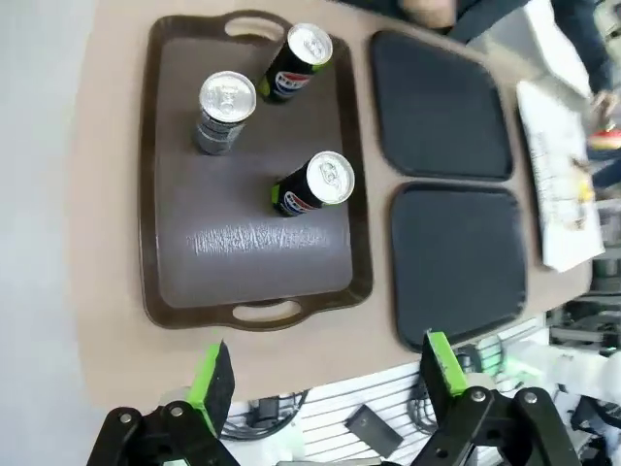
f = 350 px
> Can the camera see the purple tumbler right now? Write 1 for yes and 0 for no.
0
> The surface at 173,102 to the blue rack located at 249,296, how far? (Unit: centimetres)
I can't answer that: there isn't a blue rack in the photo.
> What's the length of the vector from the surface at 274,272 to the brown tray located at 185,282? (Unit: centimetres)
roughly 10.9 cm
